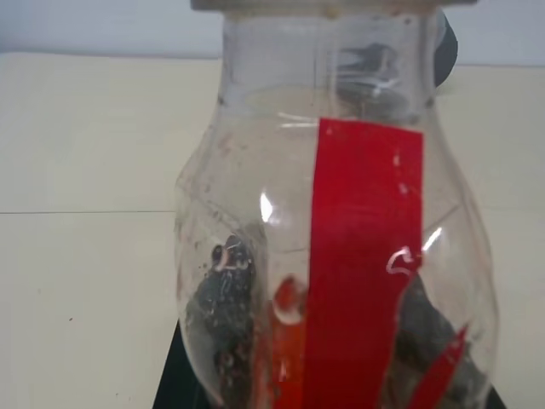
> Tell me whether the spot at pixel (339, 378) is closer to the camera than the spot at pixel (105, 309). (Y/N)
Y
> Along the viewing direction, how far away is the spot at pixel (496, 361)?
~17 cm
> Say the depth of the spot at pixel (318, 350).
~6 cm
> From where this photo was taken, how far away is the spot at pixel (162, 209)?
~24 cm
> What distance separates the spot at pixel (320, 382) from the camera?
~6 cm
> What's the depth to the spot at pixel (350, 388)?
~6 cm
